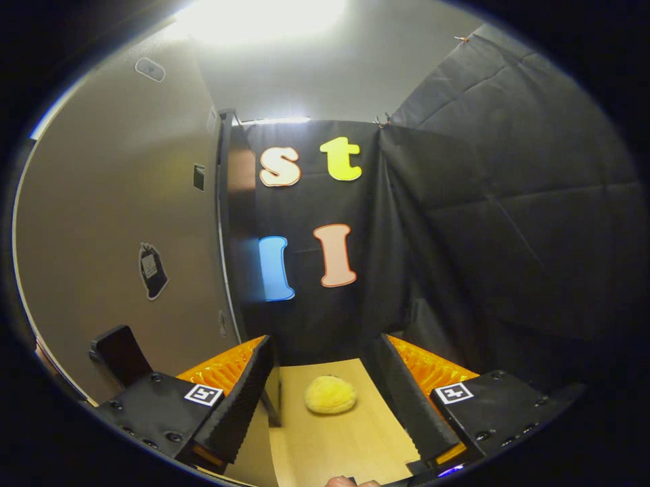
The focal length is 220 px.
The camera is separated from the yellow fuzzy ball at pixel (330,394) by 428 millimeters.
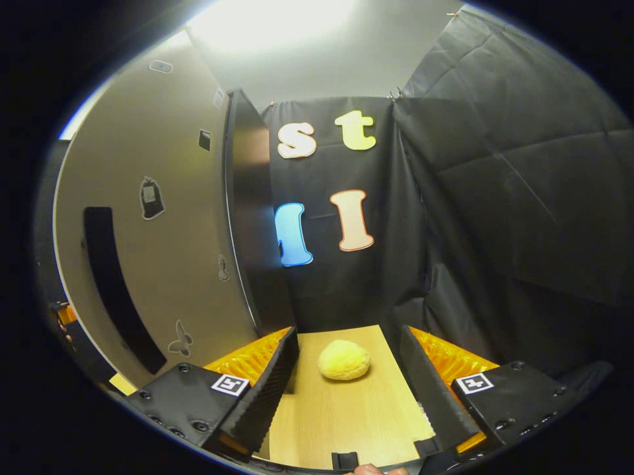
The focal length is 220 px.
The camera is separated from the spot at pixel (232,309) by 314 millimeters.
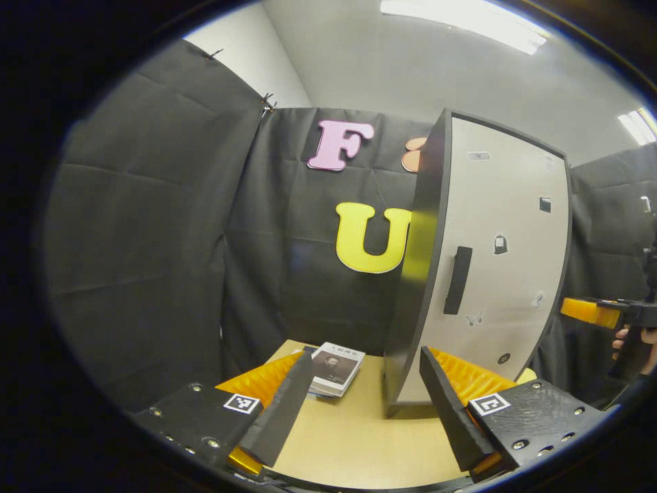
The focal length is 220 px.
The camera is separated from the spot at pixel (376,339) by 923 millimeters.
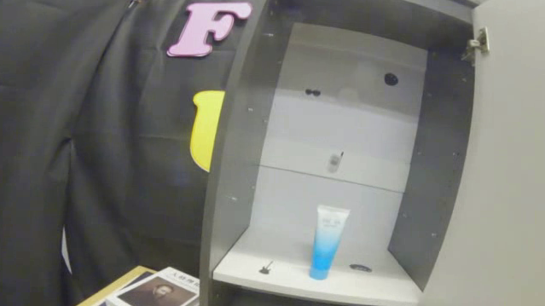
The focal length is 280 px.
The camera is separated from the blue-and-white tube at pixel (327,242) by 422 millimeters.
